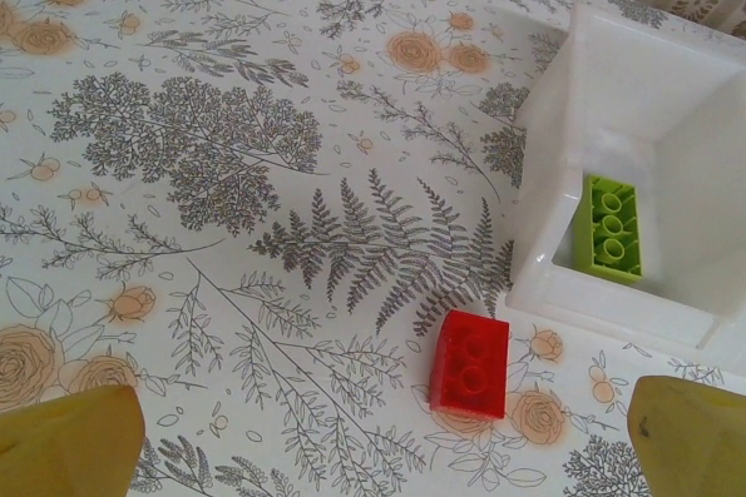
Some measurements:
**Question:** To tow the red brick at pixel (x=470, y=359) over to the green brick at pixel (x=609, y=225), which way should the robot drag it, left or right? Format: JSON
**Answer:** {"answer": "right"}

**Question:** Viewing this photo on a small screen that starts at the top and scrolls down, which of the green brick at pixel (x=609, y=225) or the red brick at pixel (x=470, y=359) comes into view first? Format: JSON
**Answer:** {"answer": "the green brick"}

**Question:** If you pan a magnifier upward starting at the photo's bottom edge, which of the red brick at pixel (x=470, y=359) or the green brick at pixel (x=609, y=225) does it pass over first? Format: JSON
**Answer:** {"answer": "the red brick"}

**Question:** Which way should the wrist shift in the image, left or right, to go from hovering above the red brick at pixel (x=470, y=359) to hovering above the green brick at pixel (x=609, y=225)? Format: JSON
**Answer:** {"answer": "right"}

